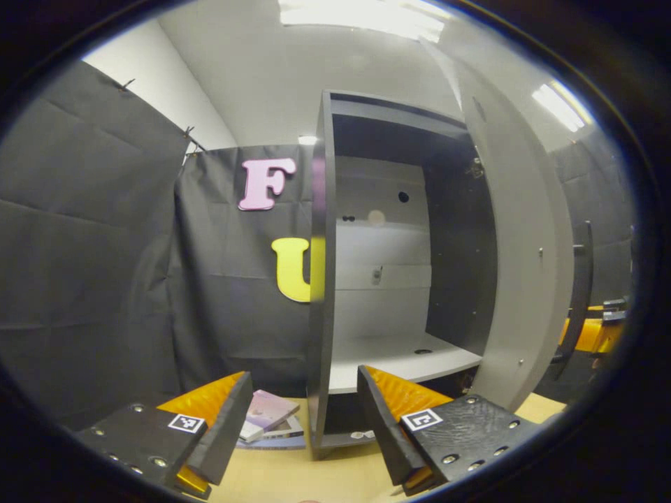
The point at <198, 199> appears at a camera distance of 94.3 cm.
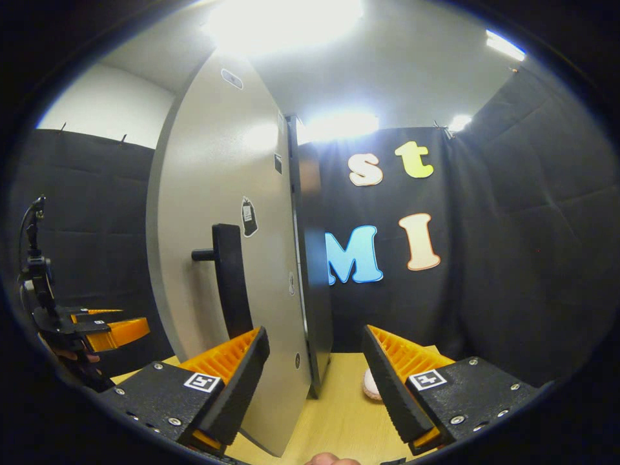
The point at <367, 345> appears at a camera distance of 12.4 cm.
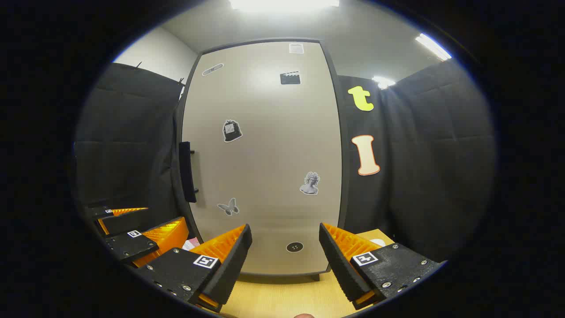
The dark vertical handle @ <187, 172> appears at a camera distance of 24.7 cm.
